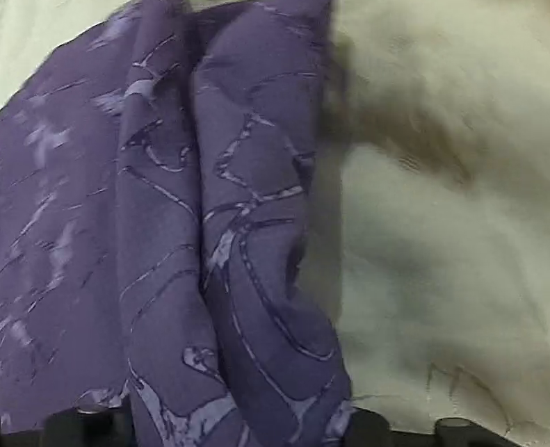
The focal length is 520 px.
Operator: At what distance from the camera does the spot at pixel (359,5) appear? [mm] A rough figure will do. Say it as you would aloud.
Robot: one hundred seventy-six millimetres
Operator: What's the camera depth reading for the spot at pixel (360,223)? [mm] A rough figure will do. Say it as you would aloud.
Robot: one hundred sixty millimetres
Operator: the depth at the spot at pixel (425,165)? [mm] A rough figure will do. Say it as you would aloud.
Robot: one hundred fifty-three millimetres
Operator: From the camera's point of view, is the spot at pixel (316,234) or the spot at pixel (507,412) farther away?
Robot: the spot at pixel (316,234)
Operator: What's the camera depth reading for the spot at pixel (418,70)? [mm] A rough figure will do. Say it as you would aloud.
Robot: one hundred fifty-eight millimetres
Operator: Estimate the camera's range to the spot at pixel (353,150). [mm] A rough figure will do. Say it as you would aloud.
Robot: one hundred sixty-seven millimetres
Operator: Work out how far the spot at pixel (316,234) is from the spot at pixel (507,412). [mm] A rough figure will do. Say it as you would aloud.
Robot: eighty-one millimetres
